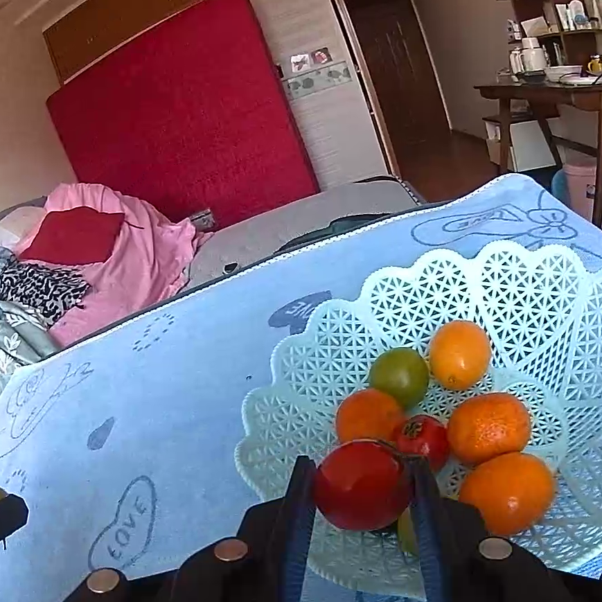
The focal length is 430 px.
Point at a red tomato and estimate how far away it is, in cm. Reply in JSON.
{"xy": [361, 485], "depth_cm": 10.8}
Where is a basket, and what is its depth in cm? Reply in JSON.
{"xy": [585, 348], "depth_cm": 21.3}
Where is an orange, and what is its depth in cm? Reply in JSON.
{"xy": [511, 489], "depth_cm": 15.5}
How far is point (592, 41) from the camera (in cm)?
141.3
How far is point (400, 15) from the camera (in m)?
3.935
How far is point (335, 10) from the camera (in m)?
2.428
